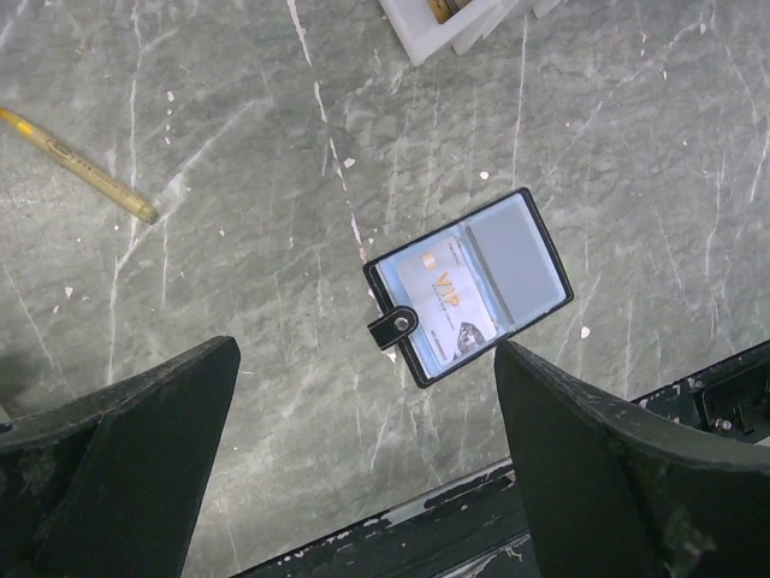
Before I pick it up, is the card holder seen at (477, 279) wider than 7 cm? Yes.
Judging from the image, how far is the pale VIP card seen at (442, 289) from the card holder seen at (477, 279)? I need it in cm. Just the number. 3.1
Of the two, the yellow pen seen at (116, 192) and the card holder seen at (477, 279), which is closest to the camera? yellow pen
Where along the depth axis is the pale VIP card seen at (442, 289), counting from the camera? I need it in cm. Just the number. 35.8
